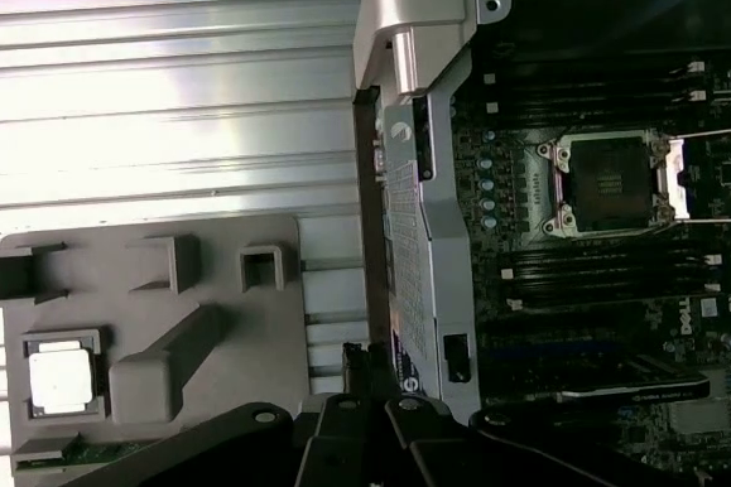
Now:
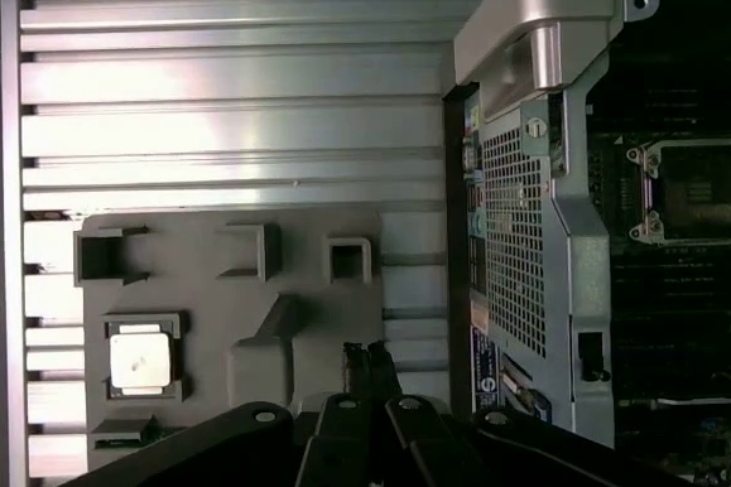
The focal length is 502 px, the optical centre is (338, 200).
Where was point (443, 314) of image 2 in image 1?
[364, 317]
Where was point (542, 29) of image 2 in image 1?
[400, 35]
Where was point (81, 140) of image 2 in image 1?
out of view
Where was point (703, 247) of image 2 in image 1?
[617, 239]
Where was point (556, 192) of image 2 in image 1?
[423, 196]
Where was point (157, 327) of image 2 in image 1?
[77, 344]
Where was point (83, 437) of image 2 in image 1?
[7, 458]
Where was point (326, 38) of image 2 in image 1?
[238, 47]
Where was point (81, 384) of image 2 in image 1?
[5, 404]
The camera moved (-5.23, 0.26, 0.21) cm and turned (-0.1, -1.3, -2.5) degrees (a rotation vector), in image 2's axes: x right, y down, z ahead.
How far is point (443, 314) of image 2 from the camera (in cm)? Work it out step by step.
Same point in image 1: (364, 317)
Lens distortion: small
Without the rotation = (364, 317) rotated by (0.1, 1.3, 2.5) degrees = (370, 318)
Parallax in x = 370 - 443 = -73 px
Pixels from centre = 370 - 338 = 32 px
Depth = (focal length · move right - pixels from centre · move ahead) / parallax = (502 · (-5.23) - 32 · 0.21) / (-73) = (-2625.46 - 6.72) / (-73) = -2632.18 / (-73) = 36.1 cm
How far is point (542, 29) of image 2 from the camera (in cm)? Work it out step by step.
Same point in image 1: (400, 35)
Lens distortion: small
Without the rotation = (400, 35) rotated by (0.1, 1.3, 2.5) degrees = (419, 37)
Parallax in x = 419 - 542 = -123 px
Pixels from centre = 419 - 338 = 81 px
Depth = (focal length · move right - pixels from centre · move ahead) / parallax = (502 · (-5.23) - 81 · 0.21) / (-123) = (-2625.46 - 17.01) / (-123) = -2642.47 / (-123) = 21.5 cm
